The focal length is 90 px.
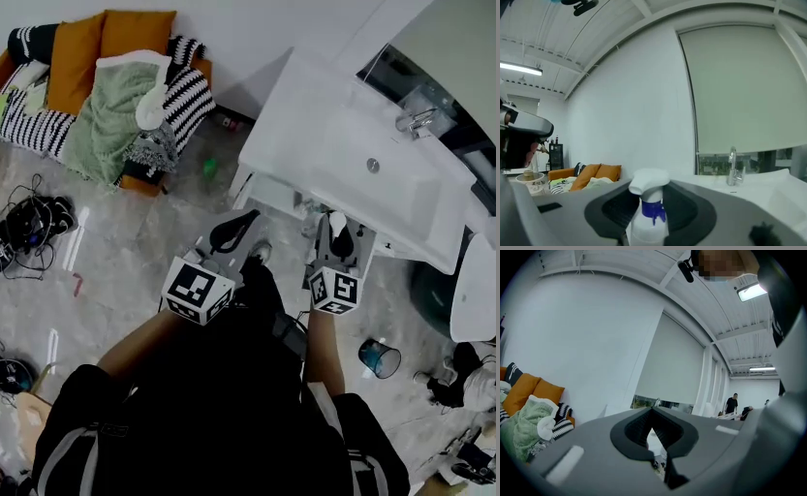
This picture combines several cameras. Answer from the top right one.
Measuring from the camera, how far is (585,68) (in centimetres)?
165.1

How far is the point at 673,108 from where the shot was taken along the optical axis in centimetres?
73.8

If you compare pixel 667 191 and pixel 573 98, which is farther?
pixel 573 98

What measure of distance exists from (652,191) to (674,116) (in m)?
0.67

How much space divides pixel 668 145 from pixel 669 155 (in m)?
0.08

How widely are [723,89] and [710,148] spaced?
21.46 inches

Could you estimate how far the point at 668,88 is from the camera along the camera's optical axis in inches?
31.12

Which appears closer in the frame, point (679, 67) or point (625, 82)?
point (679, 67)

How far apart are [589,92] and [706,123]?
2.05m

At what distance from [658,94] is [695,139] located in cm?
50.1

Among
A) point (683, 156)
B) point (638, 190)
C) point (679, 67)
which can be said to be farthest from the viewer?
point (679, 67)

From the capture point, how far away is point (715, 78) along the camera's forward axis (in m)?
0.76

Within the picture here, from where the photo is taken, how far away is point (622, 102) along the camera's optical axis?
1.04 metres

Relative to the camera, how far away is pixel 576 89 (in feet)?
7.37

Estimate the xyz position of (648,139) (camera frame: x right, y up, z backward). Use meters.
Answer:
(-0.049, -0.141, -0.803)

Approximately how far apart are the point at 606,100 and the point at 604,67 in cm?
80.0

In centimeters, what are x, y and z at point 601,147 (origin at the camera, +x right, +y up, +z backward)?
(-71.6, -32.5, -113.3)

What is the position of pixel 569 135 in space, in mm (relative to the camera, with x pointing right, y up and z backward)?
(-2341, -284, -2028)

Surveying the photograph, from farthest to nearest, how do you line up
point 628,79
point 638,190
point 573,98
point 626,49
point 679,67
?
point 573,98
point 626,49
point 628,79
point 679,67
point 638,190

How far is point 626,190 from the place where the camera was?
0.230 feet

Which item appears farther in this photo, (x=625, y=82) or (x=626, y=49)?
(x=626, y=49)

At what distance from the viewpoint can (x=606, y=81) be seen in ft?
4.40

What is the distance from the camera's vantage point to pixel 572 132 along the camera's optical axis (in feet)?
6.27
